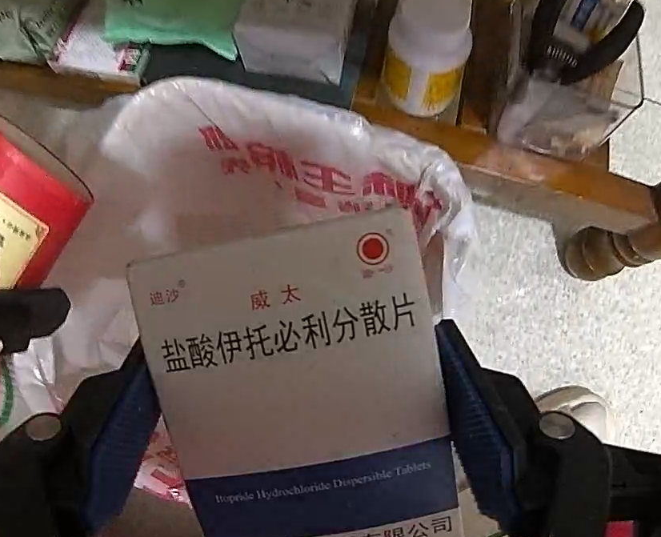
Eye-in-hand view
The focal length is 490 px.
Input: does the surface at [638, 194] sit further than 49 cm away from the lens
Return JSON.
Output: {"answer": false}
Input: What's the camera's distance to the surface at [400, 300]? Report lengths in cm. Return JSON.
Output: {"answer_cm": 9.6}
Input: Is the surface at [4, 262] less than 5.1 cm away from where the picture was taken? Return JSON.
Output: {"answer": false}
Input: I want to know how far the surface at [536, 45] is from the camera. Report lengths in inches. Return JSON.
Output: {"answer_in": 9.6}
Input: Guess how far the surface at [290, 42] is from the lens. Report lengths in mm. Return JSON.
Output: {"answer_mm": 262}
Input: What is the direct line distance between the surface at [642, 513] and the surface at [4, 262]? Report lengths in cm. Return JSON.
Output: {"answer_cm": 16.4}
